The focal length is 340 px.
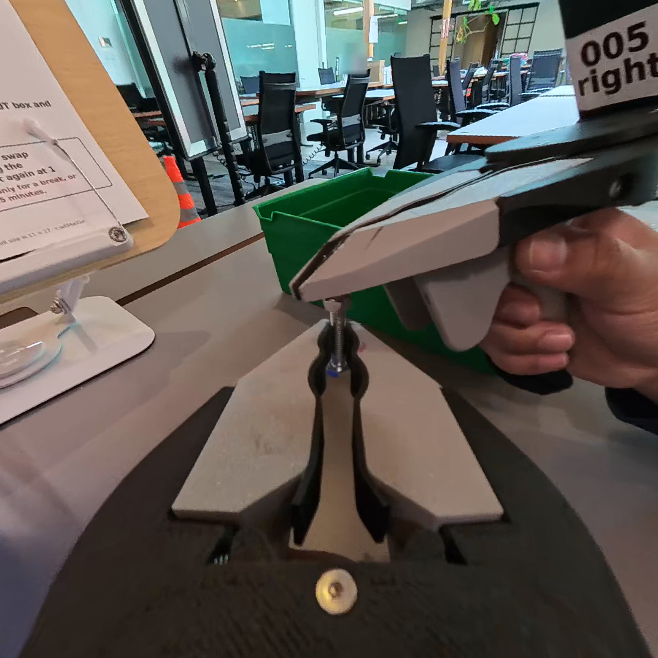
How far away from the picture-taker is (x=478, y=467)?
7.0cm

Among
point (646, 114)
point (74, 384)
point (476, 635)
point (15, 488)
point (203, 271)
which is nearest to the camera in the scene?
point (476, 635)

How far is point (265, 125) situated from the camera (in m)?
2.79

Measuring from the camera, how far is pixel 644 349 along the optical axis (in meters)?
0.14

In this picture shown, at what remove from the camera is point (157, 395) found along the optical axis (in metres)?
0.29

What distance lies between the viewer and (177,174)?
1755 mm

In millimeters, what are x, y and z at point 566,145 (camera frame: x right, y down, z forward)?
(87, -67, 127)

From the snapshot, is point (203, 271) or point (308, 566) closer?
point (308, 566)

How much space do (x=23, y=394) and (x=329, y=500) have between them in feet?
0.94

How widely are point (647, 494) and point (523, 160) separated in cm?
20.9

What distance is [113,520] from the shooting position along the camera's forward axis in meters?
0.06

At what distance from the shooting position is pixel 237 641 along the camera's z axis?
42 millimetres

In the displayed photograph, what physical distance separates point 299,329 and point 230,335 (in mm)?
72

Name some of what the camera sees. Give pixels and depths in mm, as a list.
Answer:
- nut [332,304]: 122 mm
- bolt [336,344]: 130 mm
- green bin [303,230]: 337 mm

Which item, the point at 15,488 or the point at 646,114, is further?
the point at 15,488

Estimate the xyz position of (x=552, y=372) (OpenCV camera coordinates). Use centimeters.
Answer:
(11.5, 2.3, 17.0)

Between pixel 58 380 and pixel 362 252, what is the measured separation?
33.3cm

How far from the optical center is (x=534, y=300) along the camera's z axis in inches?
5.66
